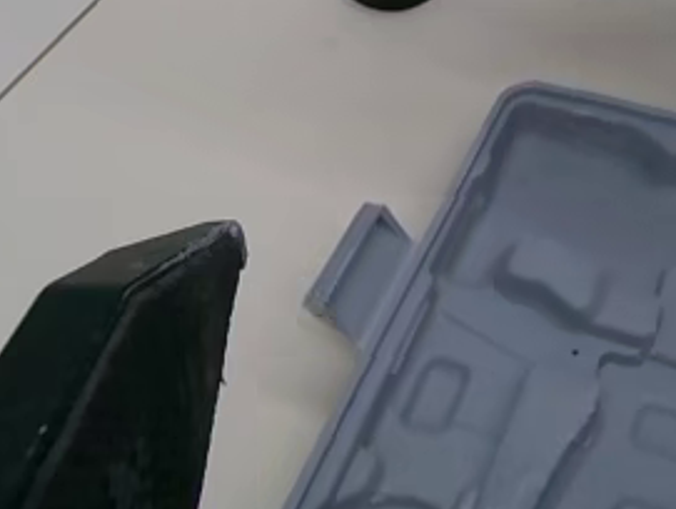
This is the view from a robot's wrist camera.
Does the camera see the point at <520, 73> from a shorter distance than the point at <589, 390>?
no
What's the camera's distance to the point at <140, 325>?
0.077 metres
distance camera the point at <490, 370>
0.276 metres
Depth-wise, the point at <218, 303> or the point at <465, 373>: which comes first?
the point at <218, 303>
